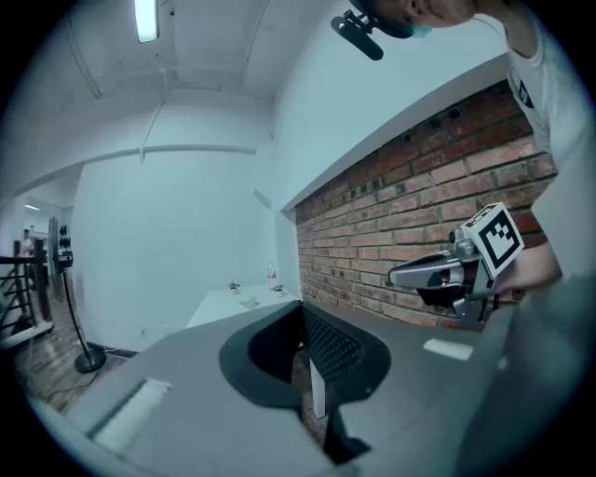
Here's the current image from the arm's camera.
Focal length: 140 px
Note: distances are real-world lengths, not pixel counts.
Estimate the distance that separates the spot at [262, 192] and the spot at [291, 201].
About 36 cm
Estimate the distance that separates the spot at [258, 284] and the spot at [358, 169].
About 121 cm
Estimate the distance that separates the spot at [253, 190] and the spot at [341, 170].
About 92 cm
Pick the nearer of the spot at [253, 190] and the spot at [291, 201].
The spot at [291, 201]
